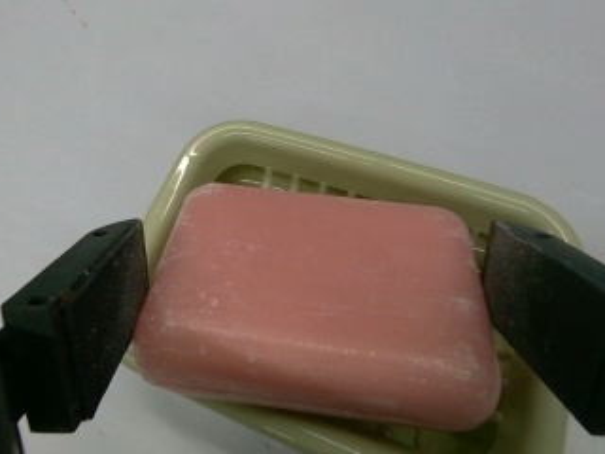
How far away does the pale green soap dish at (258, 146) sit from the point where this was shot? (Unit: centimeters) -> Maybe 13.6 cm.
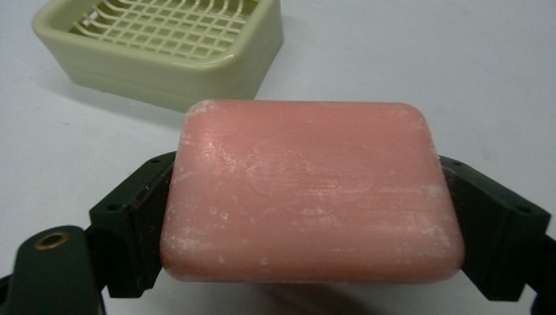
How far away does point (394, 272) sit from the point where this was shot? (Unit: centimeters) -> Maybe 6.3 cm.
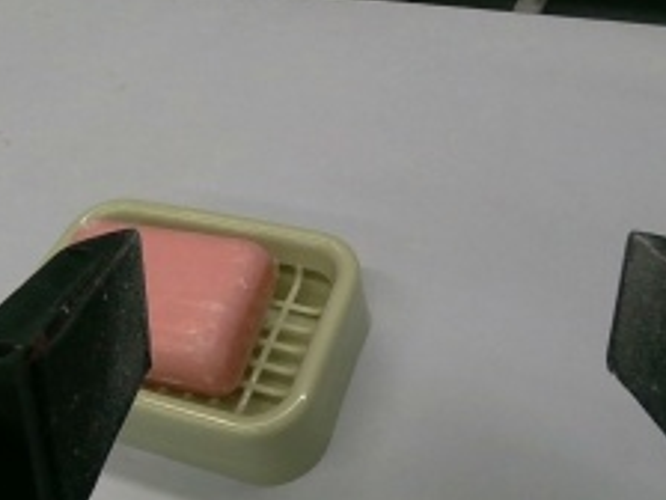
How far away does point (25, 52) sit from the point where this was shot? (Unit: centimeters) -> Maybe 42.2 cm.
